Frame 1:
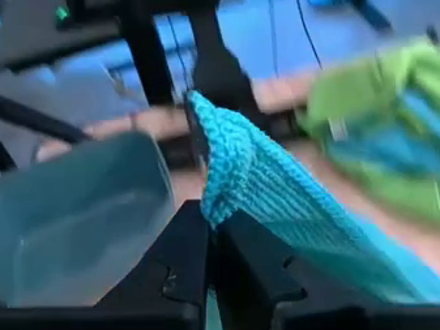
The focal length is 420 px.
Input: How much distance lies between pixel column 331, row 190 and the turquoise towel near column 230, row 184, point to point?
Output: 0.545 m
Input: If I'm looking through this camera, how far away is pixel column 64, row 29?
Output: 1.015 m
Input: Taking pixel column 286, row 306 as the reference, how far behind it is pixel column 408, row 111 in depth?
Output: 0.524 m
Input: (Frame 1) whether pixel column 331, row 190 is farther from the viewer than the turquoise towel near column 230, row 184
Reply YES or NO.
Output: YES
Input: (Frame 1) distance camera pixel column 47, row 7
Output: 1.134 m
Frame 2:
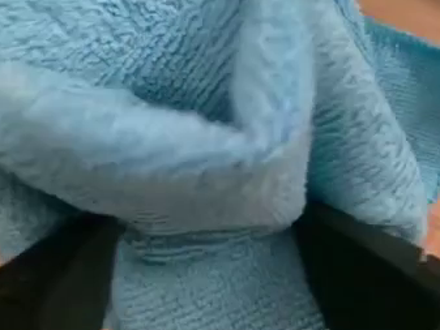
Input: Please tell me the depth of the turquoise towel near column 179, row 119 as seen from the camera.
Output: 0.079 m
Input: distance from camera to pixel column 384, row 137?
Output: 0.097 m
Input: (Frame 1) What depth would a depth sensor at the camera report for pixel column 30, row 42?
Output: 1.003 m
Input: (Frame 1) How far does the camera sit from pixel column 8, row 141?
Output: 0.641 m
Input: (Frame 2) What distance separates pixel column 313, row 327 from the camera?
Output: 0.109 m
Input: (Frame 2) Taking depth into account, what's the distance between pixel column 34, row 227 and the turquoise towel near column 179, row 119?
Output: 0.042 m
